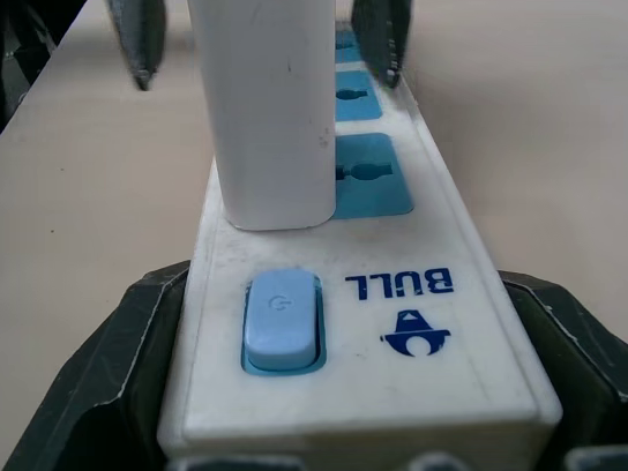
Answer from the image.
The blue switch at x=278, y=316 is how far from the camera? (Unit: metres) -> ~0.071 metres
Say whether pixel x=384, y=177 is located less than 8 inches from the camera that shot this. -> yes
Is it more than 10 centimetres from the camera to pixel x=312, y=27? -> no
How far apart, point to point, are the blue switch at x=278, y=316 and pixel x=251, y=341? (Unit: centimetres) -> ~0.6 centimetres
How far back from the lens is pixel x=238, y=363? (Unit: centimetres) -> ~6.8 centimetres
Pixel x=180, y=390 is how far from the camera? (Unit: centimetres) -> ~6.4 centimetres
